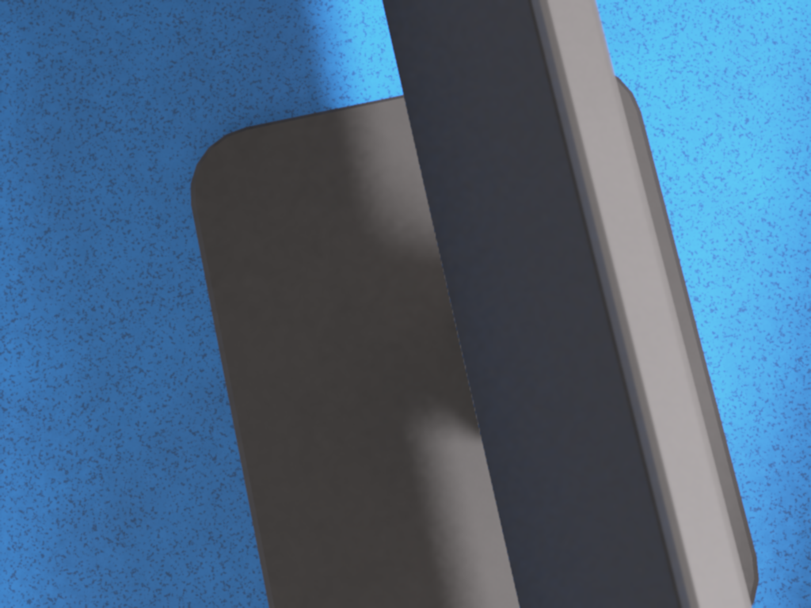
in the picture how much farther away point [260, 561] is than point [504, 19]
I need it in millimetres.
~360 millimeters.
Not the pixel distance, the real one: how far is point [260, 561] from point [485, 502] in millimetres?
~82 millimeters.
Tell which is farther away: point [397, 316] or point [508, 489].
Point [397, 316].
Estimate how far from the lens point [607, 39] is. I need it in millimetres.
~745 millimeters.
distance camera point [394, 132]
I need it in millimetres.
~726 millimeters.
